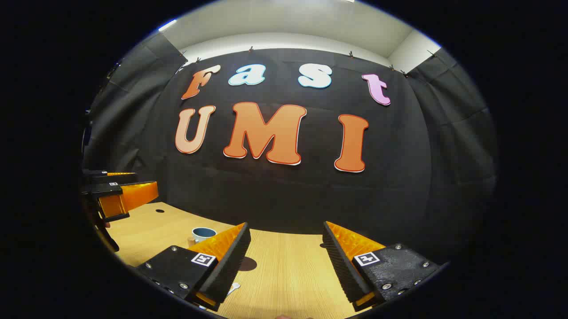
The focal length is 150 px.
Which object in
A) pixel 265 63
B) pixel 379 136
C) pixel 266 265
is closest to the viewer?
pixel 266 265

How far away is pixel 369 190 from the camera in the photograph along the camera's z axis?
525 mm

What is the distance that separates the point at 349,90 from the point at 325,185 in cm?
52.9

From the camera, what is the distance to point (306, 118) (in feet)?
1.838

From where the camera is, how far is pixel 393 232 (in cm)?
50.7

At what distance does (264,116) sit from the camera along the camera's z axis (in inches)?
22.74

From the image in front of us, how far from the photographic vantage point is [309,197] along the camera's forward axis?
21.79 inches

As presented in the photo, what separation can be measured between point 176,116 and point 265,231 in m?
0.900

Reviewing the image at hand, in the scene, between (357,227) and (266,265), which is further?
(357,227)

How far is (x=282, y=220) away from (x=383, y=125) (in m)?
0.680

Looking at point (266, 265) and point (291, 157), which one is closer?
point (266, 265)

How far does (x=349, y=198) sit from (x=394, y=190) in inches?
9.76

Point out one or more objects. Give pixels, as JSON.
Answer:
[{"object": "cup", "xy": [203, 233]}]

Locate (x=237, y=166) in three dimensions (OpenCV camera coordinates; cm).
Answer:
(-20.6, 1.8, 58.4)

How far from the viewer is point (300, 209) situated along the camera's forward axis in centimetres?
55.9

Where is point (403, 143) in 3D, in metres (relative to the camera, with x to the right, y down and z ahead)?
(0.582, -0.109, 0.516)

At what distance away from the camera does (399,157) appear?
20.31 inches

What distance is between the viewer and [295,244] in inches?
19.22
